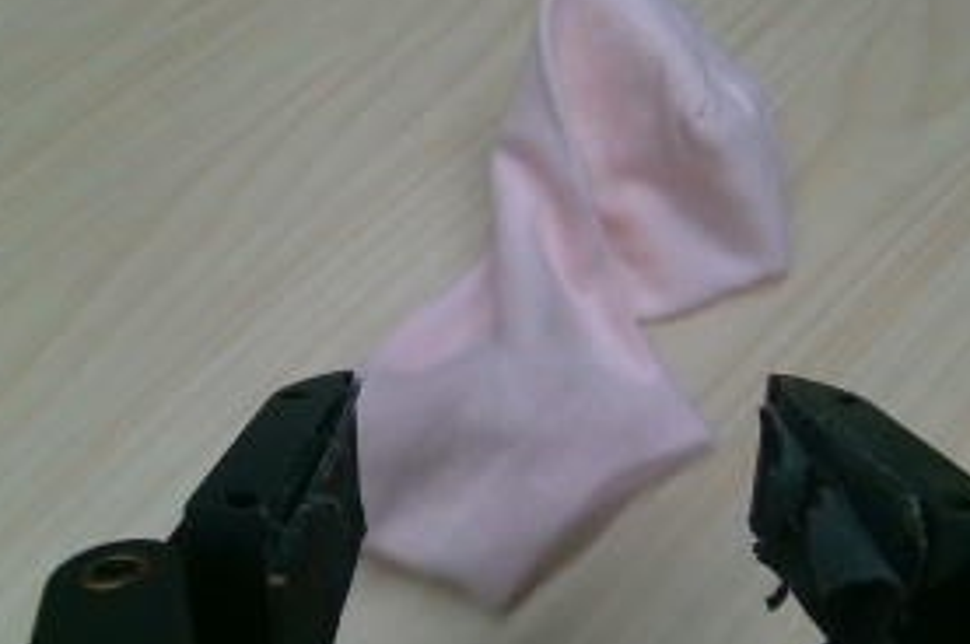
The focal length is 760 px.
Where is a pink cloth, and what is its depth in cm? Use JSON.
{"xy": [527, 418], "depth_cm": 15.3}
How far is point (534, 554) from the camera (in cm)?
15.5
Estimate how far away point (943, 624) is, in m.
0.07
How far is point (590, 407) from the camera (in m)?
0.16
